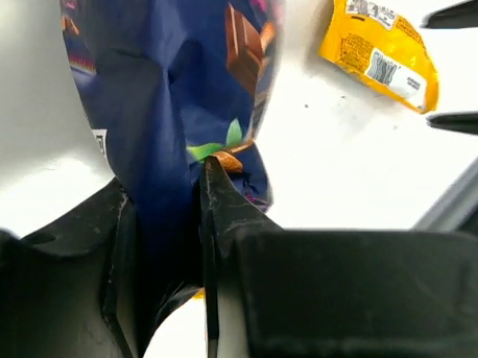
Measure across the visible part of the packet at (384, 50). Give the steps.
Physical span ≈ 5.5 cm
Opposite edges: (367, 83), (402, 18)
Span in the image = sqrt((402 - 367)^2 + (83 - 18)^2) = 74 px
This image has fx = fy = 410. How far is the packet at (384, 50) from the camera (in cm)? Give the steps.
Distance = focal length * physical span / span in the image = 410 * 5.5 / 74 = 30.5 cm
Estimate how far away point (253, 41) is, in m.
0.126
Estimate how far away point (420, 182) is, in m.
0.384
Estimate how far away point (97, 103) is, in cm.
12.0
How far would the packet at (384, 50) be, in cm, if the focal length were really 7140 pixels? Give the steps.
Distance = focal length * physical span / span in the image = 7140 * 5.5 / 74 = 530.7 cm
